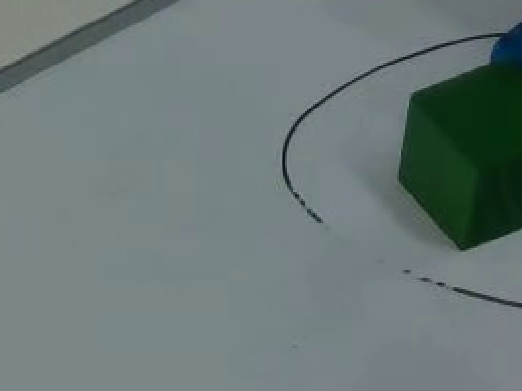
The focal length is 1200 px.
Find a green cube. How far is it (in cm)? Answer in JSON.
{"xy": [495, 143], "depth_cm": 46.6}
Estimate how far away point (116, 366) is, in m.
0.479
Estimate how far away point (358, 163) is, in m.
0.538
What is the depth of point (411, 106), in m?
0.489
